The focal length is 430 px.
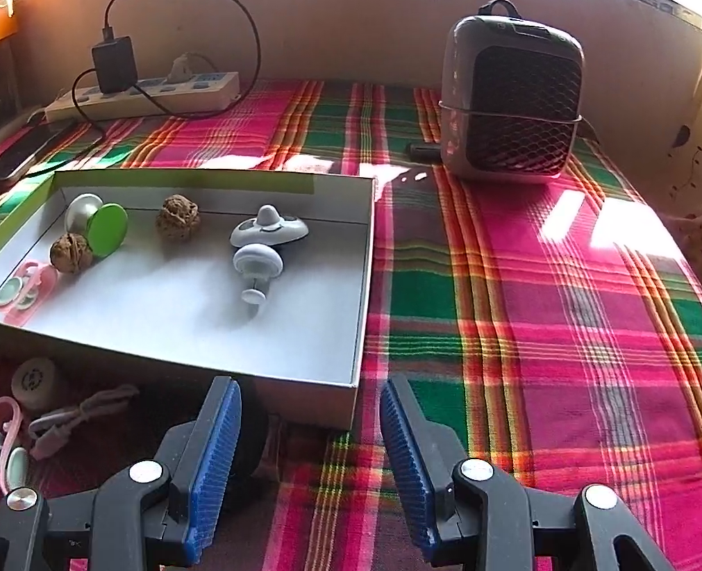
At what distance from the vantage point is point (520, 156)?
30.3 centimetres

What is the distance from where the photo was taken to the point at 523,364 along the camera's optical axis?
0.661 ft

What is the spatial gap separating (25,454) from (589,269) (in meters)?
0.343

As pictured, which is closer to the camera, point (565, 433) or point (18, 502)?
point (18, 502)

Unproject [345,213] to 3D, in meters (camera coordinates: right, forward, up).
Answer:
(-0.003, 0.270, 0.046)

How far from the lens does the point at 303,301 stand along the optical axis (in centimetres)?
22.5

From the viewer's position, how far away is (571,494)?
15.2 cm

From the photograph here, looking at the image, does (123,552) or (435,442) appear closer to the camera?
(123,552)

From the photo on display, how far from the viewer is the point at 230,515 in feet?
0.469

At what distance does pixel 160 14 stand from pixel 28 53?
0.816 ft

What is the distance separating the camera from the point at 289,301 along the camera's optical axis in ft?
0.735

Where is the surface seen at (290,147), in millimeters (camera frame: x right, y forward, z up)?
(-51, 358, 121)

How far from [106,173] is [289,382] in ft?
0.712

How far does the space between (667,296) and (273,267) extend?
0.893 feet

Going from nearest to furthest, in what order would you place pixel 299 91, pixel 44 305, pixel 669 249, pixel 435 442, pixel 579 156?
pixel 435 442, pixel 44 305, pixel 669 249, pixel 579 156, pixel 299 91

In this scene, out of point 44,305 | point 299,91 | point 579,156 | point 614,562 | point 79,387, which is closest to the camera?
point 614,562

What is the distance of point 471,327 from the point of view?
0.220m

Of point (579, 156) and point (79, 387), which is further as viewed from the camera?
point (579, 156)

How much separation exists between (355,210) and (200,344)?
0.418 ft

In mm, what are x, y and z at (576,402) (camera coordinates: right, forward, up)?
(114, 186, -58)

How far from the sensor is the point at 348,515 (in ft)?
0.483

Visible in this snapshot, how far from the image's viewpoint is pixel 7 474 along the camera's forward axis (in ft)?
0.404

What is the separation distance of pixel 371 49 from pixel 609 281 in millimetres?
401
